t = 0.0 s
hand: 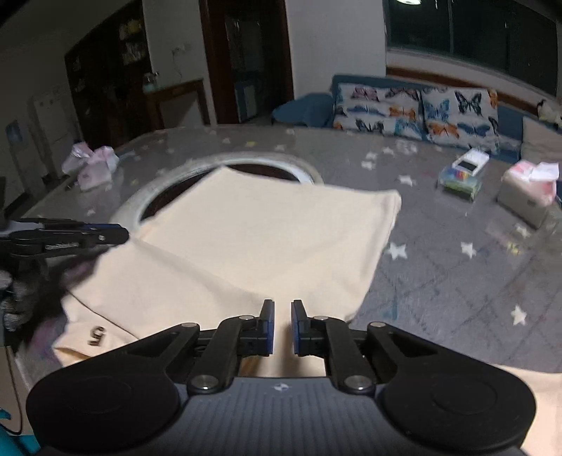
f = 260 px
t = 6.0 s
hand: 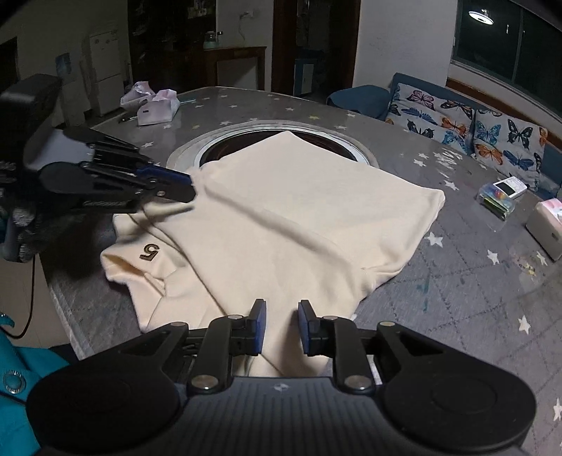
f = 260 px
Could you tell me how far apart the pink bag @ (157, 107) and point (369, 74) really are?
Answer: About 1.97 metres.
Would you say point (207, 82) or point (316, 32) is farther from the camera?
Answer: Point (316, 32).
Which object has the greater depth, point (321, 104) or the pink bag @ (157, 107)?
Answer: Point (321, 104).
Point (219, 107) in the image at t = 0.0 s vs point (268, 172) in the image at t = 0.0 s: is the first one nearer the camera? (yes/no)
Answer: No.
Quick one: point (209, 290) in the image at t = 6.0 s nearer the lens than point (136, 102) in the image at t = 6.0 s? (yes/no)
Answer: Yes.
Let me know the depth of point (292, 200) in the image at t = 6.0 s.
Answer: About 0.29 metres.
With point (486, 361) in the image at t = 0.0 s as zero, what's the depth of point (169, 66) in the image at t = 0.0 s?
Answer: About 2.02 metres.
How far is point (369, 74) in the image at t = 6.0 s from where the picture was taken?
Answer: About 1.75 metres.
